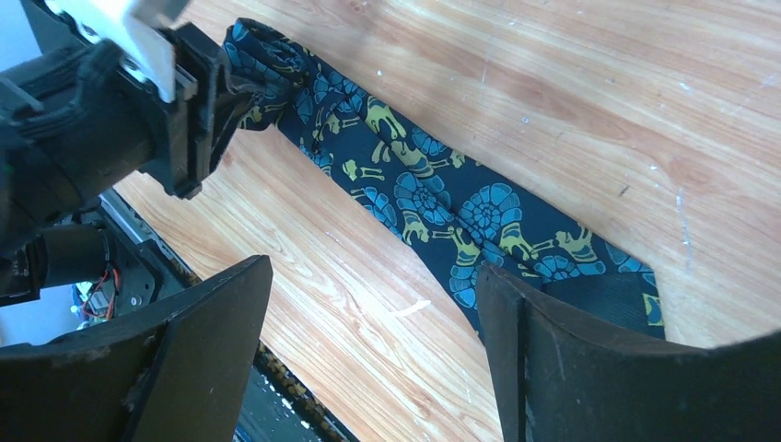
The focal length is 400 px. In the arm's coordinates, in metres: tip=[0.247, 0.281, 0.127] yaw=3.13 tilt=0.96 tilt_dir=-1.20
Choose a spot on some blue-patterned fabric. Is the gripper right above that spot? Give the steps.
Blue-patterned fabric: at (470, 220)
Going straight down, the gripper lands at: (458, 246)
Offset right in the image ≈ 0.007 m
Offset up in the image ≈ 0.016 m
Image right, in the arm's axes = (cos(yaw), sin(yaw)) = (cos(3.13), sin(3.13)) = (-1.000, 0.012)
Image up, in the arm's axes = (-sin(yaw), cos(yaw)) = (-0.012, -1.000)
Move = offset right × image right + offset up × image up = 0.007 × (-1.000, 0.012) + 0.016 × (-0.012, -1.000) = (-0.007, -0.016) m
New position = tip + move = (0.247, 0.281) + (-0.007, -0.016) = (0.240, 0.265) m
Distance to move = √((-0.007)² + (-0.016)²) = 0.017 m
Lined up (within 0.02 m)? 0.017 < 0.02, so yes
